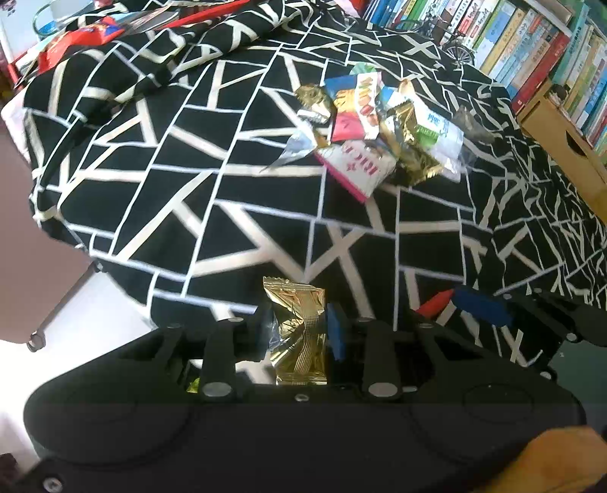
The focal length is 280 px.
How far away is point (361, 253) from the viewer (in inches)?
8.45

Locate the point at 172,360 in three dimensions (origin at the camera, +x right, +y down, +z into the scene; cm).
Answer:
(-3.8, 3.6, 7.2)

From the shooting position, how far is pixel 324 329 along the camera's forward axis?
145 millimetres

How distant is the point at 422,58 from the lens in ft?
1.289

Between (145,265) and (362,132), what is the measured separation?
21.1 centimetres

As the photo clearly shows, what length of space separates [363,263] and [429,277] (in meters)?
0.061

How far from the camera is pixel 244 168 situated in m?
0.227

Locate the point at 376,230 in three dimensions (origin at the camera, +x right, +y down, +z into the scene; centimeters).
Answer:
(6.1, -0.7, 22.5)

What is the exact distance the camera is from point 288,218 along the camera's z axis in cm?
21.5

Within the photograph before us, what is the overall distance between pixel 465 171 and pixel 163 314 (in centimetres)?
33.0

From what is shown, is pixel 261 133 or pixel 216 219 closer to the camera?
pixel 216 219

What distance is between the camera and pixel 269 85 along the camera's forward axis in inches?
11.00

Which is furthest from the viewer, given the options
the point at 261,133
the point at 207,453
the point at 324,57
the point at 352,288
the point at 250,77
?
the point at 324,57

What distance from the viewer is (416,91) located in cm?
34.0

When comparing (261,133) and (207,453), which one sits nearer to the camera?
(207,453)

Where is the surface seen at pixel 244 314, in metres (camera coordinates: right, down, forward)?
(-0.037, 0.050, 0.180)

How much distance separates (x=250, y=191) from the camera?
219 mm

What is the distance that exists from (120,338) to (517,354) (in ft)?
3.043

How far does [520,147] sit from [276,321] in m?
0.483

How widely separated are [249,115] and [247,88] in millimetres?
46

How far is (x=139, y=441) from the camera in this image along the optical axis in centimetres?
3.8

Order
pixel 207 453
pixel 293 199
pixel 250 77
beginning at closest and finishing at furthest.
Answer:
pixel 207 453 → pixel 293 199 → pixel 250 77

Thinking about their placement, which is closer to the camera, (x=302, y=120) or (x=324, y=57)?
(x=302, y=120)
